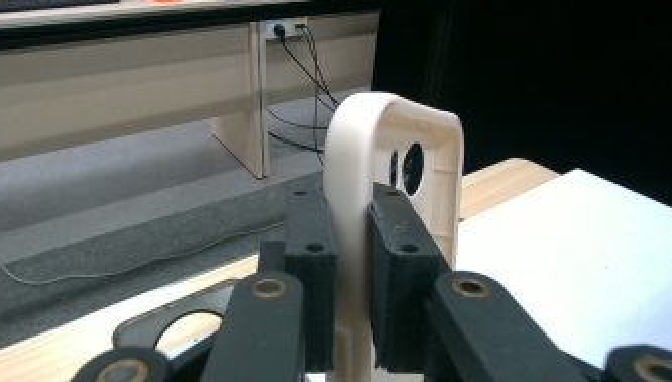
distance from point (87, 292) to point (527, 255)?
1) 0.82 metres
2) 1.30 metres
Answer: 2
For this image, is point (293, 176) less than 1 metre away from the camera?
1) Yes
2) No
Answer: 2
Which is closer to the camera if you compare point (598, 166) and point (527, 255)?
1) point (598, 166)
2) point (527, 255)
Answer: 2
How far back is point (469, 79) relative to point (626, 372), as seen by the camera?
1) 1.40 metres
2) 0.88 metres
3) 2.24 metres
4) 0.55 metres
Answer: 1
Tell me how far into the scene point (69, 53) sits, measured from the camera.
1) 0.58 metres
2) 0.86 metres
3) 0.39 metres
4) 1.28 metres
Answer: 4
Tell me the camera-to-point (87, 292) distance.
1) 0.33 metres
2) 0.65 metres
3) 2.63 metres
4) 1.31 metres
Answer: 4
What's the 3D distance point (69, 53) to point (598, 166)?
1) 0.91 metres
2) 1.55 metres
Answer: 2
